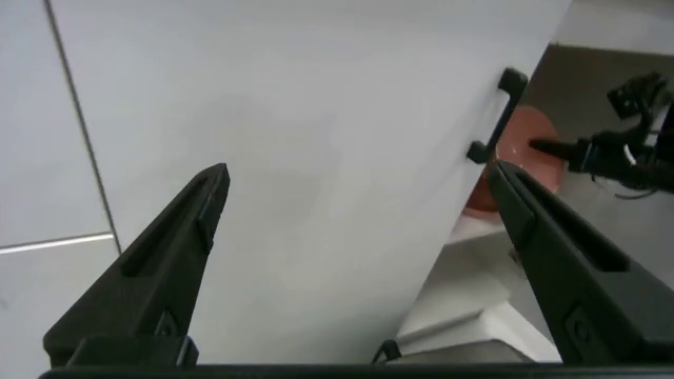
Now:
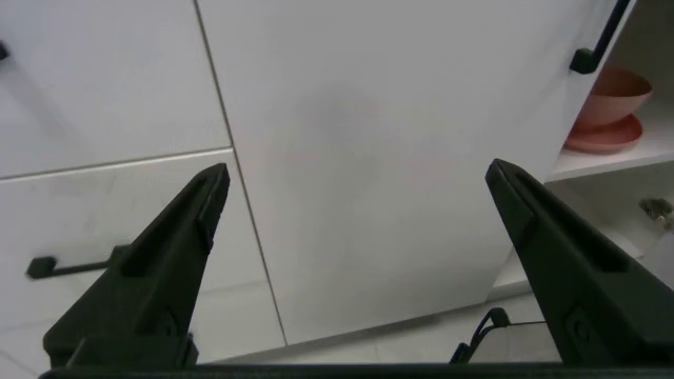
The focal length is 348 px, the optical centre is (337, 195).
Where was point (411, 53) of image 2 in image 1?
[328, 140]
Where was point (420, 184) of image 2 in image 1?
[331, 259]
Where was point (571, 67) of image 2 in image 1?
[467, 155]
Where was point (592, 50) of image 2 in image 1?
[485, 145]
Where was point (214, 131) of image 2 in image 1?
[87, 215]
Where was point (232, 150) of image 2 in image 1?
[111, 235]
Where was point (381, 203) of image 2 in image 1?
[290, 280]
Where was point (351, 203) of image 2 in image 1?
[257, 282]
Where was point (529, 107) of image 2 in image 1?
[432, 189]
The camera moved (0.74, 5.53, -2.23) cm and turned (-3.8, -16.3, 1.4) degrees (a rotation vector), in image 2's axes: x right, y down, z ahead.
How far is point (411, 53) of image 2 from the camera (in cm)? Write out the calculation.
Same point in image 1: (328, 140)
Lens distortion: small
Corrected for the turn = (328, 140) rotated by (3.8, 16.3, -1.4) degrees = (428, 113)
Parallax in y = 113 - 53 = 60 px
Pixels from centre = 113 - 195 = -82 px
Depth = (focal length × move down - pixels from centre × move ahead) / parallax = (348 × 5.53 - (-82) × (-2.23)) / 60 = (1924.44 - 182.86) / 60 = 1741.58 / 60 = 29.0 cm
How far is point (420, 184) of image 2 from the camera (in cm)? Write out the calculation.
Same point in image 1: (331, 259)
Lens distortion: small
Corrected for the turn = (331, 259) rotated by (3.8, 16.3, -1.4) degrees = (433, 236)
Parallax in y = 236 - 184 = 52 px
Pixels from centre = 236 - 195 = 41 px
Depth = (focal length × move down - pixels from centre × move ahead) / parallax = (348 × 5.53 - 41 × (-2.23)) / 52 = (1924.44 - (-91.43)) / 52 = 2015.87 / 52 = 38.8 cm
